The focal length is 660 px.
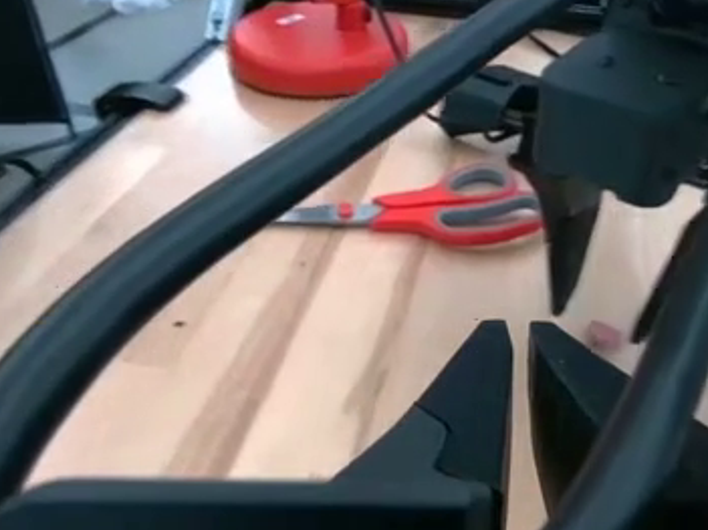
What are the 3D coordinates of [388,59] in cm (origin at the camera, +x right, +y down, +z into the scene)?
(2.7, -16.1, 50.9)

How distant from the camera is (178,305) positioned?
0.336 meters

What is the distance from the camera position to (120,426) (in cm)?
28.3

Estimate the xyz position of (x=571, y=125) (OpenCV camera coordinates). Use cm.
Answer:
(6.6, -4.2, 19.1)

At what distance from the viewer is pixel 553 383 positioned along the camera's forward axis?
0.082 metres

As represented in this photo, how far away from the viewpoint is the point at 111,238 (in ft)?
1.235

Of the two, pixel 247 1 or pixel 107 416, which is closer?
pixel 107 416

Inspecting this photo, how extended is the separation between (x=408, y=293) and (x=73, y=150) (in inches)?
9.98

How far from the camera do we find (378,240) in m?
0.370

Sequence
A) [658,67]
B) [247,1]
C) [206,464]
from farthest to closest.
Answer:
[247,1], [206,464], [658,67]

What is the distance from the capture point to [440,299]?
1.090ft

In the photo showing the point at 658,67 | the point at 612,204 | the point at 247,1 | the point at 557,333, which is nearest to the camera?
the point at 557,333

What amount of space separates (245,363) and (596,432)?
250mm

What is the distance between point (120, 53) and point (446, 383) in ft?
9.481

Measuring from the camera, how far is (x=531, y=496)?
0.811ft

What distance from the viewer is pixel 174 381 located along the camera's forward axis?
29.9 cm

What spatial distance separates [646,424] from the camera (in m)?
0.062

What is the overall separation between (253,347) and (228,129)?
207 millimetres

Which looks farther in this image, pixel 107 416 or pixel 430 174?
pixel 430 174

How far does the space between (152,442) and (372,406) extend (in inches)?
3.46

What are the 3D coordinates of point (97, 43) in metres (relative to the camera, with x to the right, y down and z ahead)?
(-1.018, -0.897, 2.762)

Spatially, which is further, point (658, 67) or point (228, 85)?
point (228, 85)
